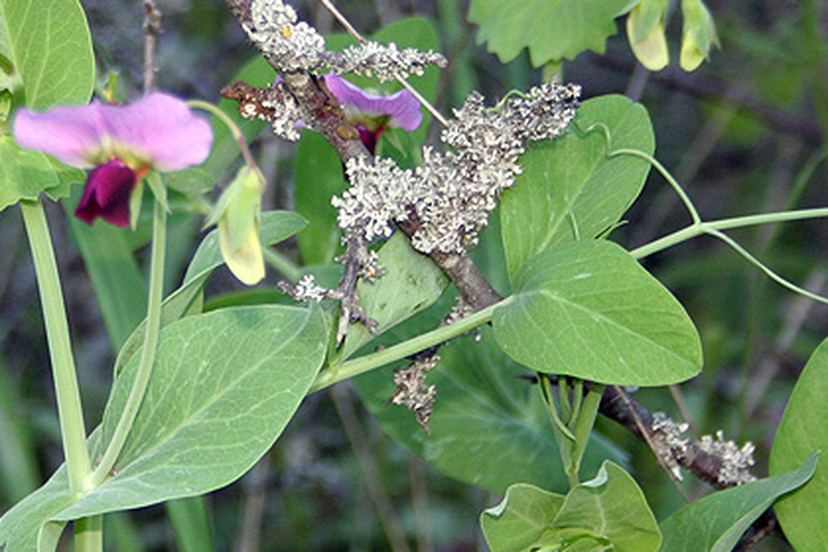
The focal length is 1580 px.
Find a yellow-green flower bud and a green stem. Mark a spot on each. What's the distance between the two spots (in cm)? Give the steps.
Yellow-green flower bud: at (241, 227), depth ≈ 20.7 cm
Green stem: at (60, 345), depth ≈ 22.4 cm
Difference in the image plane ≈ 3.2 cm
Depth difference = 22.4 - 20.7 = 1.7 cm
Straight-line distance = sqrt(difference in the image plane^2 + depth difference^2) = sqrt(3.2^2 + 1.7^2) = 3.6 cm
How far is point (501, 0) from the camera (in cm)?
27.7
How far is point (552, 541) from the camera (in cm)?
23.0
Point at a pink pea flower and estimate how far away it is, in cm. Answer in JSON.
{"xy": [117, 146], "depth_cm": 20.7}
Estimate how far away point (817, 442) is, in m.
0.244
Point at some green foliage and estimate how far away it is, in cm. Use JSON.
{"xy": [178, 424], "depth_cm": 23.1}
